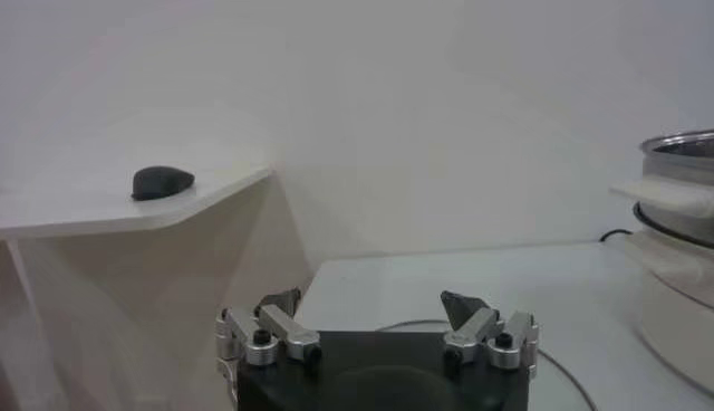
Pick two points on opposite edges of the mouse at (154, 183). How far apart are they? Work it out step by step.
Real size ≈ 7.9 cm
Endpoints: (133, 183), (192, 183)
Apparent size = 192 - 133 = 59 px
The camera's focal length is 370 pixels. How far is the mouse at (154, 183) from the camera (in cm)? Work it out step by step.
Distance = focal length * real size / apparent size = 370 * 7.9 / 59 = 49.5 cm
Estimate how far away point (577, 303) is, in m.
0.512
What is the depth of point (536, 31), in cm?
61.3
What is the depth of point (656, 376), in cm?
37.0
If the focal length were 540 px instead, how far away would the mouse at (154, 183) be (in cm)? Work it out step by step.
Distance = focal length * real size / apparent size = 540 * 7.9 / 59 = 72.3 cm
